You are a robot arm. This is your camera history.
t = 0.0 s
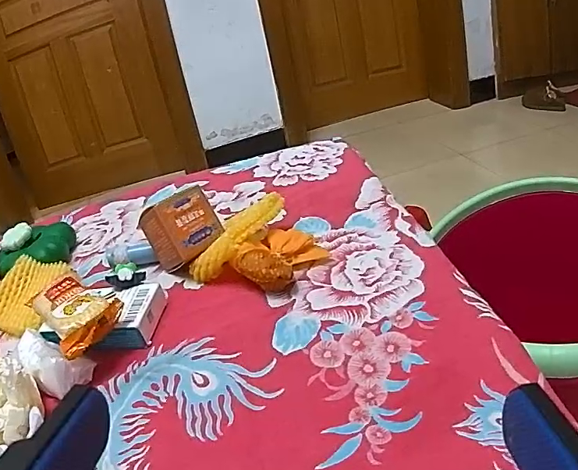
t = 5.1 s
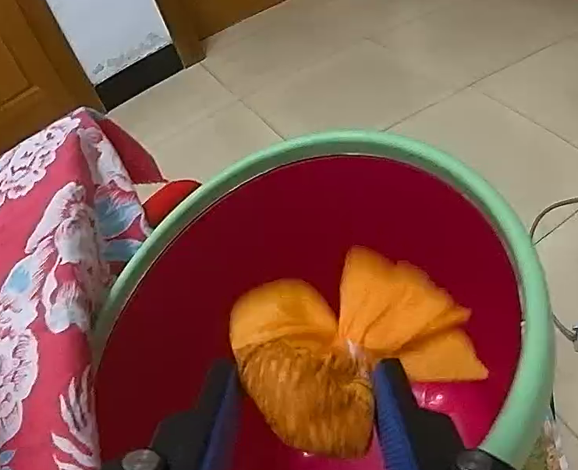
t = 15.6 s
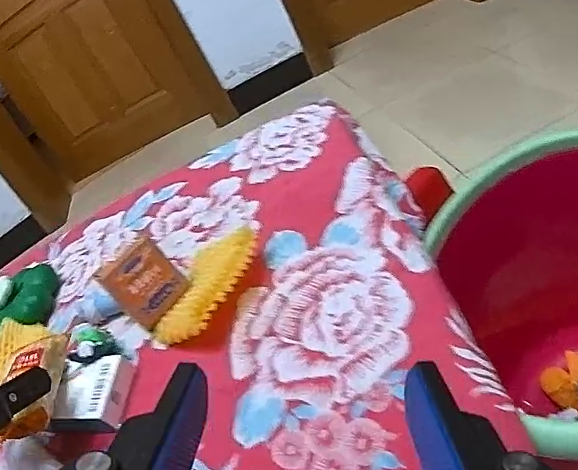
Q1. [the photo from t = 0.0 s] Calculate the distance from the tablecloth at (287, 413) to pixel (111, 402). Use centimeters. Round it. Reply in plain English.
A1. About 11 cm.

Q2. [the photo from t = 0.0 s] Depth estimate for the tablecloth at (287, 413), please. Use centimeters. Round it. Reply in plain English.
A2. The tablecloth at (287, 413) sits about 24 cm away.

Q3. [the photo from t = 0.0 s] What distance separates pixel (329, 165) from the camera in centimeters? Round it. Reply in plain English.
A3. Close to 51 cm.

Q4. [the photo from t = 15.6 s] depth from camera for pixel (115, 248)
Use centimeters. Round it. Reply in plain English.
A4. About 44 cm.

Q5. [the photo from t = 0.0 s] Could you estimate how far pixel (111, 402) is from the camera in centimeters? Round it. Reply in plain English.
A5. I'd say 27 cm.

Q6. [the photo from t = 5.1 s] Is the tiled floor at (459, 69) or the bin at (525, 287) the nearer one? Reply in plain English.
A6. The nearer one is the bin.

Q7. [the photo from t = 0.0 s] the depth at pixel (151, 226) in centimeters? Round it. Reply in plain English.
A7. Approximately 36 cm.

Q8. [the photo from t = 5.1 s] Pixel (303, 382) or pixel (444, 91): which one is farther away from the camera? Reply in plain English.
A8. That would be pixel (444, 91).

